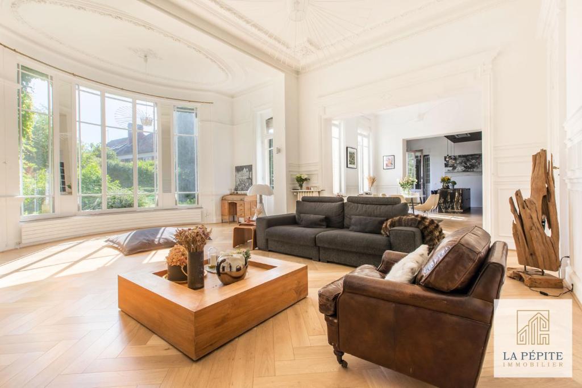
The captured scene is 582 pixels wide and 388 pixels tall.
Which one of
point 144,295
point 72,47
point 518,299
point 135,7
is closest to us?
point 144,295

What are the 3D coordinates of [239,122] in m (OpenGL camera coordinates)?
(-1.61, 2.23, -8.66)

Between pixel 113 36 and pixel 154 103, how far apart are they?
2536mm

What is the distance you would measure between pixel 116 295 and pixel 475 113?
9565 mm

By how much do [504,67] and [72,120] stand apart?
8.50 metres

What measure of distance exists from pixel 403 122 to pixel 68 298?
10.3 m

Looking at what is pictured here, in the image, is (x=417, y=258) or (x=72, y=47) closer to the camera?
(x=417, y=258)

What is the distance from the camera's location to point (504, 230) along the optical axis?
175 inches

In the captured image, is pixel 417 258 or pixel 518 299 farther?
pixel 518 299

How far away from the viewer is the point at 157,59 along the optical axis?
6332 millimetres

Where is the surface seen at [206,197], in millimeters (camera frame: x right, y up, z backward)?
(-2559, -120, -8312)

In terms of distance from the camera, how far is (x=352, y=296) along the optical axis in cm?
153

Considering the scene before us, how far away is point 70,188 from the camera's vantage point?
20.3 ft

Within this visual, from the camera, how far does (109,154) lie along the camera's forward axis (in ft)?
22.8

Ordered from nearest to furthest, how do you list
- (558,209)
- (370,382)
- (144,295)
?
(370,382)
(144,295)
(558,209)

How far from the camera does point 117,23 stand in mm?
4891

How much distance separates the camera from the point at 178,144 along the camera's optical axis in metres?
8.09

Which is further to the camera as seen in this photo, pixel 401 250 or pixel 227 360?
pixel 401 250

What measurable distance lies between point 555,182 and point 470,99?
5.62 m

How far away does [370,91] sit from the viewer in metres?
5.89

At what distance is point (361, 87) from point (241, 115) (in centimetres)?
404

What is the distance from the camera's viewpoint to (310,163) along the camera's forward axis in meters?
6.99

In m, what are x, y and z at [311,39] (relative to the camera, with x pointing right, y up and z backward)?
(0.43, 3.19, -5.69)
